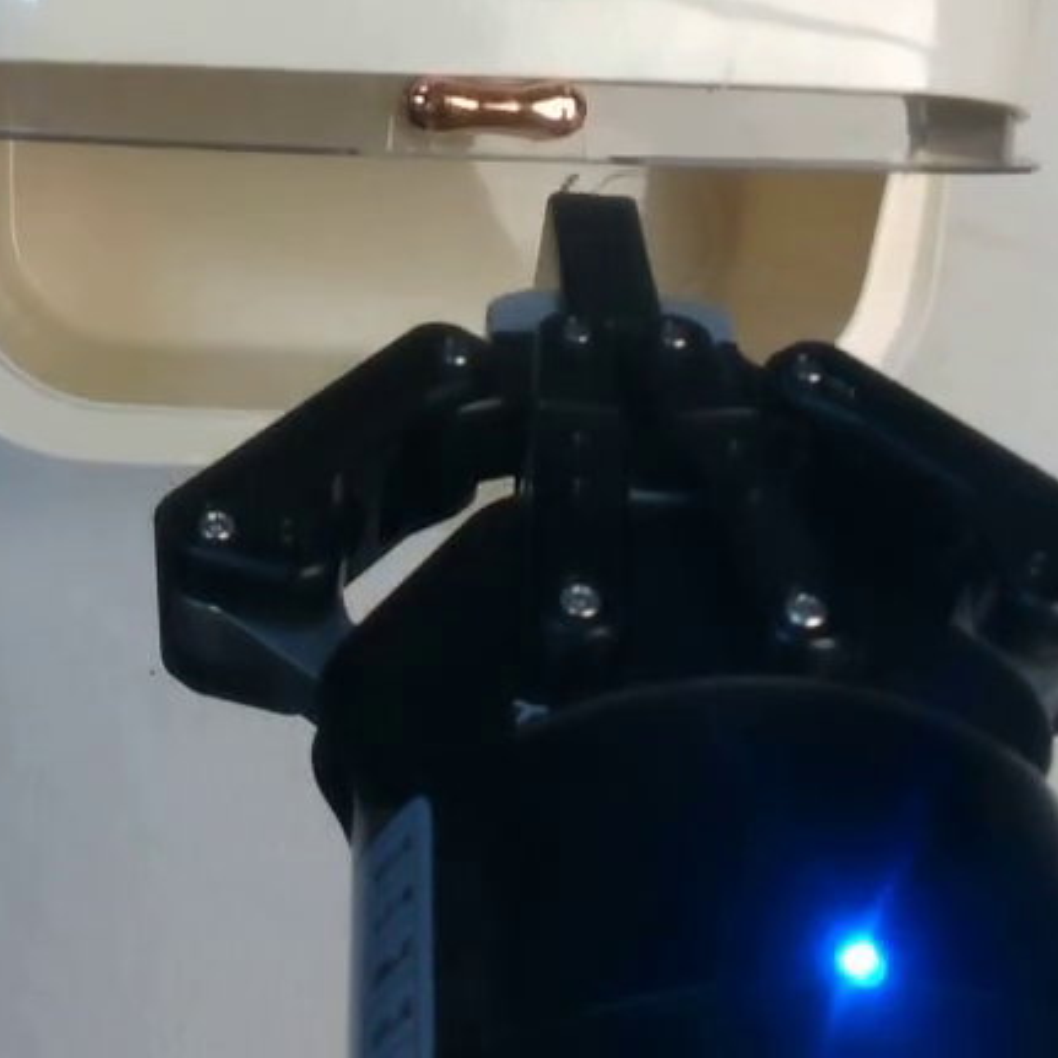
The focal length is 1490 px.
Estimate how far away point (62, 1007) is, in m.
0.702
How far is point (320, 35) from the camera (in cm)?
35.3
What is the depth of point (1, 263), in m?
0.608
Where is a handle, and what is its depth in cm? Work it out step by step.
Pixel: (489, 111)
Edges: (403, 106), (585, 111)
Apparent size = sqrt((585 - 403)^2 + (111 - 106)^2) = 182 px
True size ≈ 4.4 cm
Distance from the camera = focal length * true size / apparent size = 1490 * 4.4 / 182 = 36.0 cm
